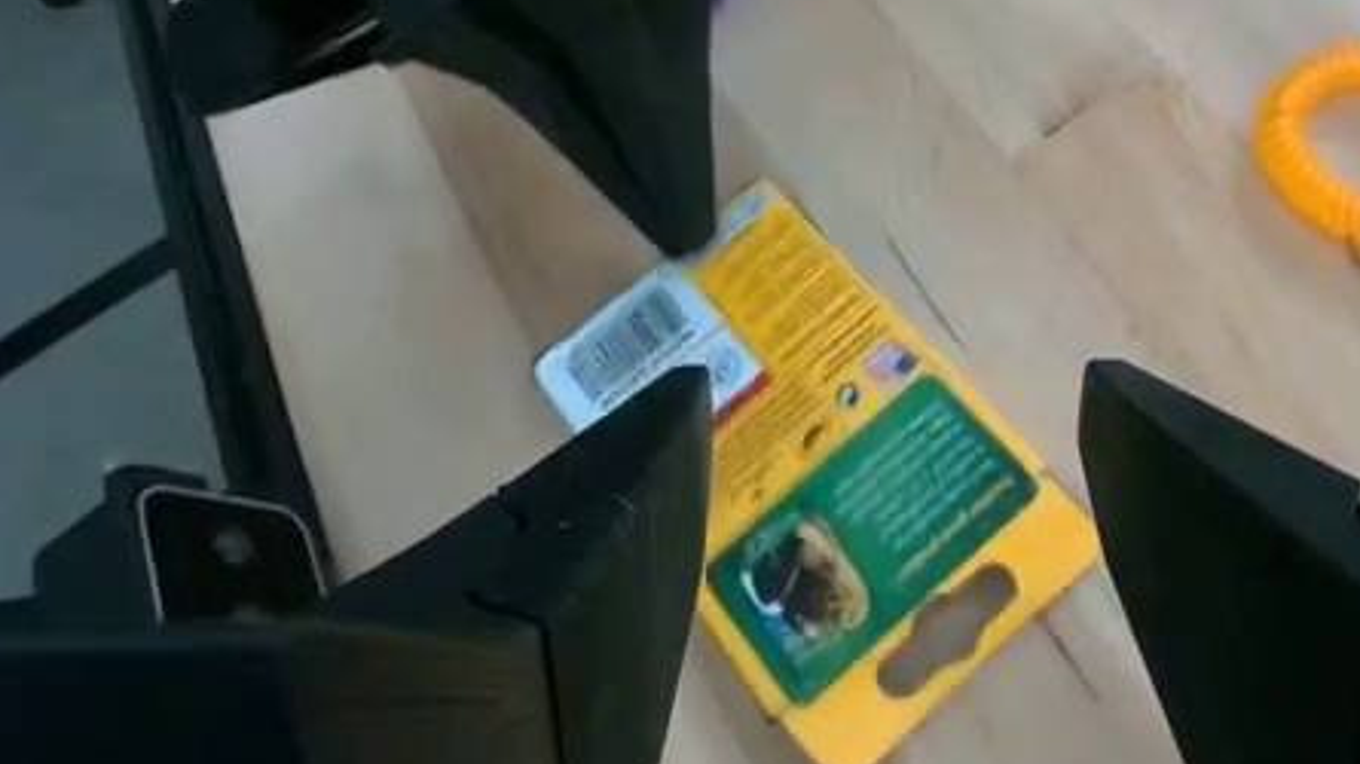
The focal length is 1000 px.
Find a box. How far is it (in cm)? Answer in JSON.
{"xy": [900, 536], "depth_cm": 19.7}
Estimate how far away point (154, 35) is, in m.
0.34
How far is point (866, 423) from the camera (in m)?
0.21
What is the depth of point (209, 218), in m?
0.30
